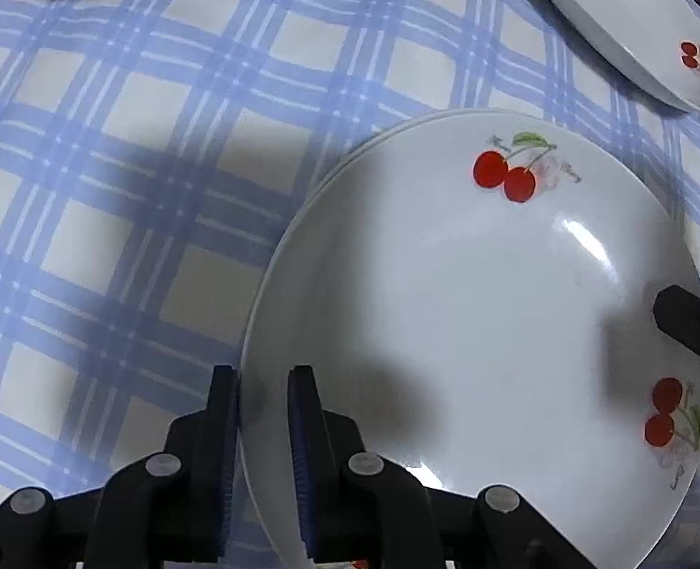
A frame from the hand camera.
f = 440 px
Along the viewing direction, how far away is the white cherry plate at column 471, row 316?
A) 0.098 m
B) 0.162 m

B

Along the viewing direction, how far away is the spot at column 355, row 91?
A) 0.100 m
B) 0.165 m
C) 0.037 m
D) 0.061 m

B

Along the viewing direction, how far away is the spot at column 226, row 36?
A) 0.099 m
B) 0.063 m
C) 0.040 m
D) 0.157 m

D

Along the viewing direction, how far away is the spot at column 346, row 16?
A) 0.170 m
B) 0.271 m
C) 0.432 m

A

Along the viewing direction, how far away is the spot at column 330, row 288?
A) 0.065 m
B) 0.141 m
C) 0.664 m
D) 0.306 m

B

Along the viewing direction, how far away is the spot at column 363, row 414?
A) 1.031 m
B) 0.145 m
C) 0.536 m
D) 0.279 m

B

